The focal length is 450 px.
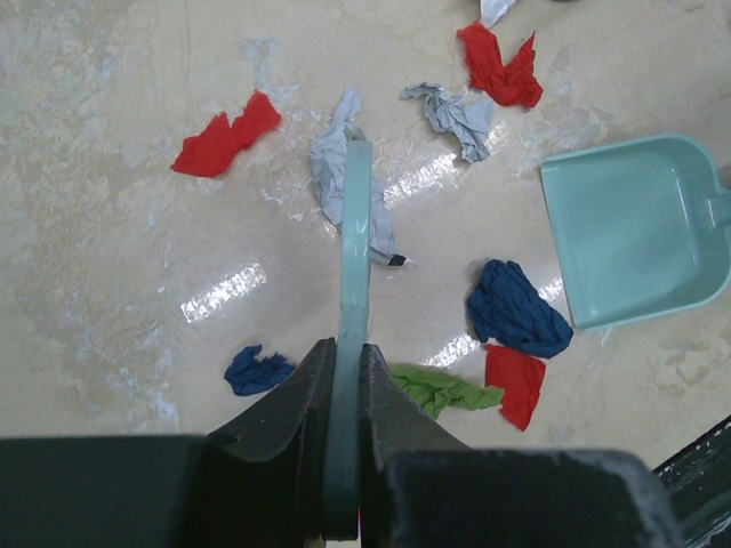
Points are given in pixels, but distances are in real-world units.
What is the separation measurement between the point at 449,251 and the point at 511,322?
0.238ft

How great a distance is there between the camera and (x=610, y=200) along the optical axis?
0.367 metres

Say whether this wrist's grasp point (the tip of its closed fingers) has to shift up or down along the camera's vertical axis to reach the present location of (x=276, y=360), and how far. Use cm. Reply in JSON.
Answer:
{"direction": "down", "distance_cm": 3.7}

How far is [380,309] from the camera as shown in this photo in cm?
34.6

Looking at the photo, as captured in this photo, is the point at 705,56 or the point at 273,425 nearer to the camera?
the point at 273,425

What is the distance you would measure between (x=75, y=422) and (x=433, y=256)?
294 millimetres

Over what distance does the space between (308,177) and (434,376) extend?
17.9cm

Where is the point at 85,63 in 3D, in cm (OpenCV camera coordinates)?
(-21.5, -16.0, 32.8)

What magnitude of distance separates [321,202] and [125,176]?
147 millimetres

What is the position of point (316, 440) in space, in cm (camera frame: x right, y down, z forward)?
(-1.2, 3.4, 9.2)

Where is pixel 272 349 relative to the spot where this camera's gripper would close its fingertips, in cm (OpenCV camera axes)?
(-6.8, 3.0, 19.0)

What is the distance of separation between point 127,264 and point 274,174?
5.05 inches

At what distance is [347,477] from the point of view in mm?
103

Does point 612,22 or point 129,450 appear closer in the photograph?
point 129,450

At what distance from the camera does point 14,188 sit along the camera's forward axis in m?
0.322

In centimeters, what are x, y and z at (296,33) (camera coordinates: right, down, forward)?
(-6.0, -19.0, 34.4)

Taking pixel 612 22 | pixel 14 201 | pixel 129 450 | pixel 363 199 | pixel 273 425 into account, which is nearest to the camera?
pixel 129 450

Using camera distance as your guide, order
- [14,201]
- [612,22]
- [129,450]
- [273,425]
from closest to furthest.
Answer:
[129,450], [273,425], [14,201], [612,22]

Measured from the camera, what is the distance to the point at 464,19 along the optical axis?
35.8cm

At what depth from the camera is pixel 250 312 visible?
337 millimetres

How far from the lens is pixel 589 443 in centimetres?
36.1

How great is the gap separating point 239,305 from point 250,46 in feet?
0.655

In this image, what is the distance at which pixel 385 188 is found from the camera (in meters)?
0.349

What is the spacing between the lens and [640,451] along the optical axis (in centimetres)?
36.5

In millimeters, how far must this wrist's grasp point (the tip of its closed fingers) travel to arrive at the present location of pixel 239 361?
194

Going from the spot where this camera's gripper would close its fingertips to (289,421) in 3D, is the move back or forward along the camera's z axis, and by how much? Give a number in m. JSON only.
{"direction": "back", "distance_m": 0.069}

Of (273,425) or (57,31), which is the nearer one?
(273,425)
